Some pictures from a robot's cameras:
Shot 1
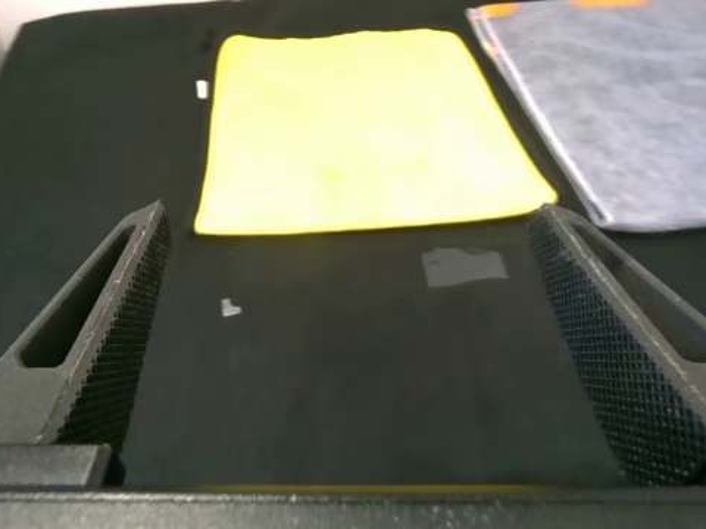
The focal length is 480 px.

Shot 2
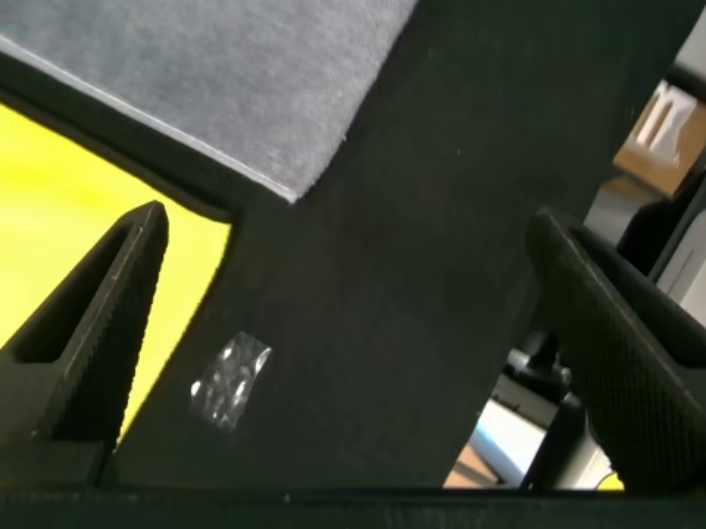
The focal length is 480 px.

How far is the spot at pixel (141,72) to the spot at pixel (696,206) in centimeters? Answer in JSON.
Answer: {"answer_cm": 35.4}
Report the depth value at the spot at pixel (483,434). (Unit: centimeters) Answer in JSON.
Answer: {"answer_cm": 30.5}
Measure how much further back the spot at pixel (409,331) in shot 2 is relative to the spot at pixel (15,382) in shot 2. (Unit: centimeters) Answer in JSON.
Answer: {"answer_cm": 22.8}
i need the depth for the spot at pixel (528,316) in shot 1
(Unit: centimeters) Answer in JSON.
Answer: {"answer_cm": 34.3}
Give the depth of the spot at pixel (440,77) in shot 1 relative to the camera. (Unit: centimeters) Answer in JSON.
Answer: {"answer_cm": 50.0}
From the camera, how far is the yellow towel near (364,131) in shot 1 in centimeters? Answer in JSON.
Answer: {"answer_cm": 44.8}
